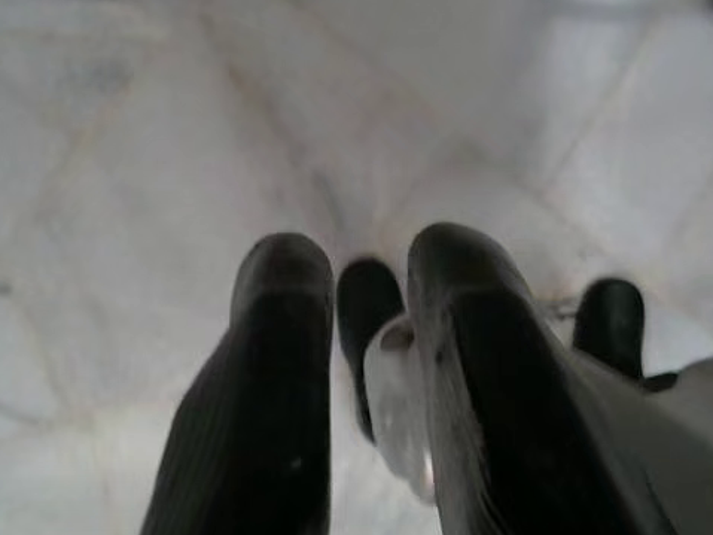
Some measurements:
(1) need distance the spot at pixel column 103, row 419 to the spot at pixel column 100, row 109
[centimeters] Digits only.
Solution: 32.6
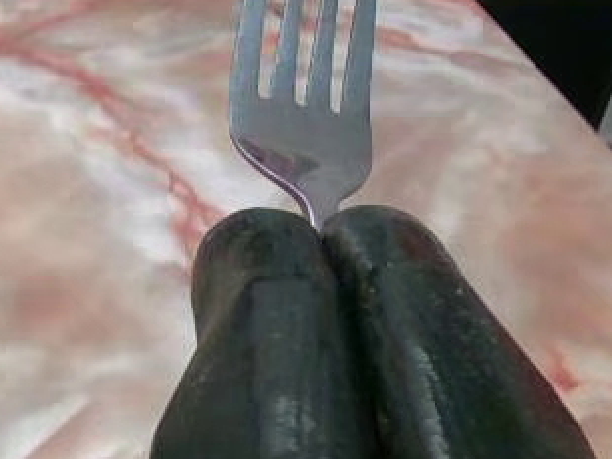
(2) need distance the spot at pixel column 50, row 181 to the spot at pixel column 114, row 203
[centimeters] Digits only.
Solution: 3.1
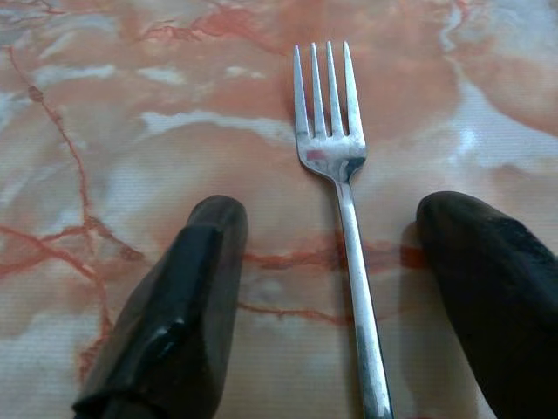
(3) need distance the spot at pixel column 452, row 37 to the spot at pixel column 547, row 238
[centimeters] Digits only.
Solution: 9.9
